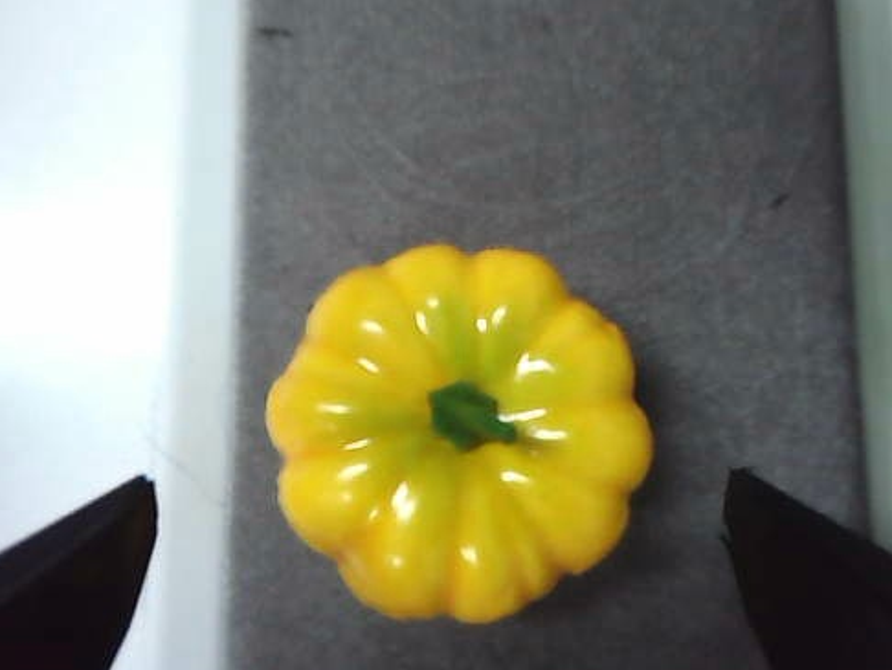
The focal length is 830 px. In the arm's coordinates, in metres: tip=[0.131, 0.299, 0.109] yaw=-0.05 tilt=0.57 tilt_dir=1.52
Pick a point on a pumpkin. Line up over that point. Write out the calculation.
Pumpkin: pixel (459, 437)
Spot straight below the gripper: (444, 494)
Error right in the picture ≈ 0.003 m
Error up in the picture ≈ 0.011 m
Picture right, in the arm's axes = (cos(yaw), sin(yaw)) = (cos(-0.05), sin(-0.05)) = (0.999, -0.050)
Picture up, in the arm's axes = (-sin(yaw), cos(yaw)) = (0.050, 0.999)
Move = error right × picture right + error up × picture up = 0.003 × (0.999, -0.050) + 0.011 × (0.050, 0.999) = (0.004, 0.011) m
Target = tip + move = (0.131, 0.299) + (0.004, 0.011) = (0.135, 0.310) m
Length of the move = √(0.004² + 0.011²) = 0.012 m
Already lined up (within 0.02 m)? 0.012 < 0.02, so yes
